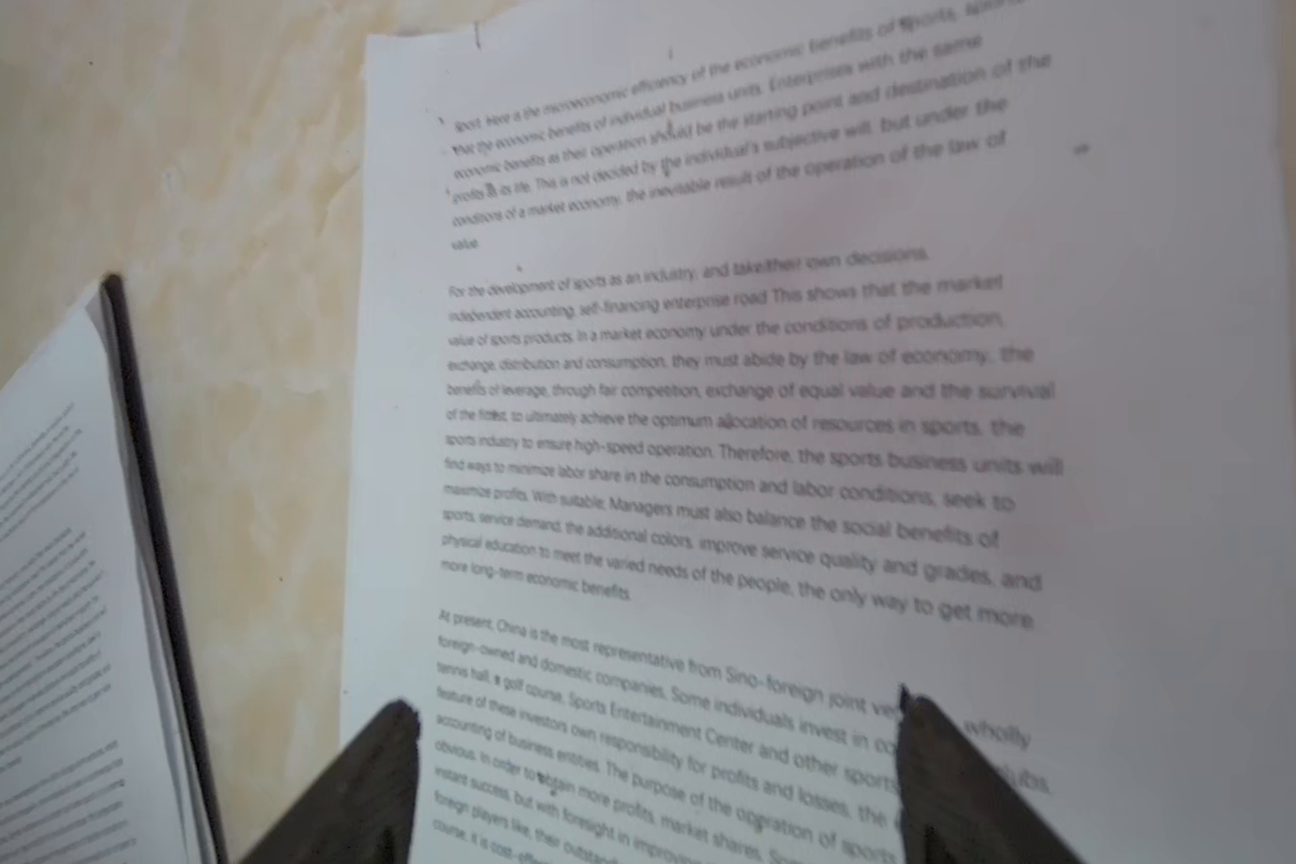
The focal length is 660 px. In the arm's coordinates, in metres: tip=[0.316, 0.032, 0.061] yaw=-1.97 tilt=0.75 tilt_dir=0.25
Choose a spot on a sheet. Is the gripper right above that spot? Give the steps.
Sheet: at (824, 349)
Going straight down, the gripper lands at: (765, 643)
Gap right in the picture ≈ 0.015 m
Gap up in the picture ≈ 0.057 m
Picture right, in the arm's axes = (cos(yaw), sin(yaw)) = (cos(-1.97), sin(-1.97)) = (-0.389, -0.921)
Picture up, in the arm's axes = (-sin(yaw), cos(yaw)) = (0.921, -0.389)
Move = gap right · picture right + gap up · picture up = 0.015 · (-0.389, -0.921) + 0.057 · (0.921, -0.389) = (0.047, -0.036) m
New position = tip + move = (0.316, 0.032) + (0.047, -0.036) = (0.363, -0.004) m
Length of the move = √(0.047² + (-0.036)²) = 0.059 m
Lined up (within 0.02 m)? 0.059 ≥ 0.02, so no
